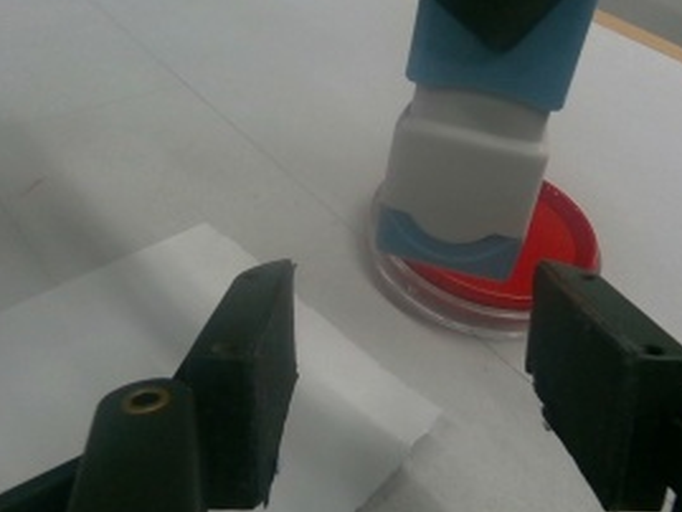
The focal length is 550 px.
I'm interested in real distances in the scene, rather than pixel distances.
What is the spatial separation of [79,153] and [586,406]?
0.196 meters

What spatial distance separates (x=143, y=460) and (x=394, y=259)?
0.123 meters

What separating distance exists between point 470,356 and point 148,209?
118 mm

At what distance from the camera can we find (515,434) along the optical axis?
0.478ft

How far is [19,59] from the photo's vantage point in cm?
24.9

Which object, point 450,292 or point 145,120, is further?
point 145,120

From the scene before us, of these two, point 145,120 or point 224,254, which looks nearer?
point 224,254

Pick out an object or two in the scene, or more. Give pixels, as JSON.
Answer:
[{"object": "stamp", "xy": [480, 133]}]

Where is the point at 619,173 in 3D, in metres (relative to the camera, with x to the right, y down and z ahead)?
(0.127, -0.038, 0.247)

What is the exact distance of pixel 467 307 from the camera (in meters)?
0.162

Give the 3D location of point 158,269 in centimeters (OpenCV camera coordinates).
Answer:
(-5.6, 0.4, 17.2)

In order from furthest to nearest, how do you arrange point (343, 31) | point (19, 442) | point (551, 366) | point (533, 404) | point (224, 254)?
point (343, 31), point (224, 254), point (533, 404), point (19, 442), point (551, 366)

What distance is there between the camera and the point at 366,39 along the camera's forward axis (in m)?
0.314

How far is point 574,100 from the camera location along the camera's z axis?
29.4 cm

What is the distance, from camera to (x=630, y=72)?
1.085 feet

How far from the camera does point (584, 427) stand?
79 millimetres

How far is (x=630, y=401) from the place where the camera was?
6.8 cm
